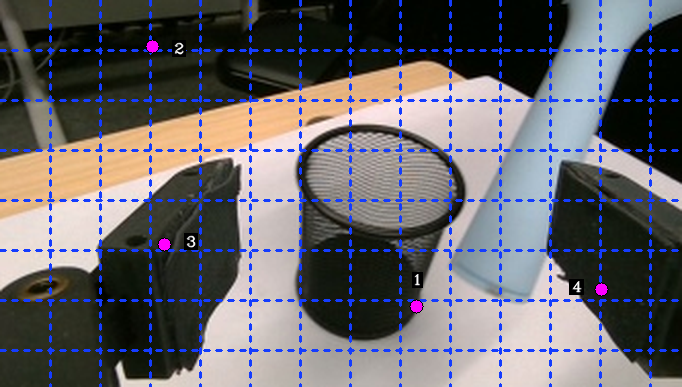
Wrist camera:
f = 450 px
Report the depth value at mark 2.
76.1 inches.

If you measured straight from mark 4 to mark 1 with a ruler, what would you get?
8.1 inches.

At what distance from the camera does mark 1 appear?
11.2 inches.

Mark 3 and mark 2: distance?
83.2 inches.

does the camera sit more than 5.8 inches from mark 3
No.

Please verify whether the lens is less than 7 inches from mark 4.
Yes.

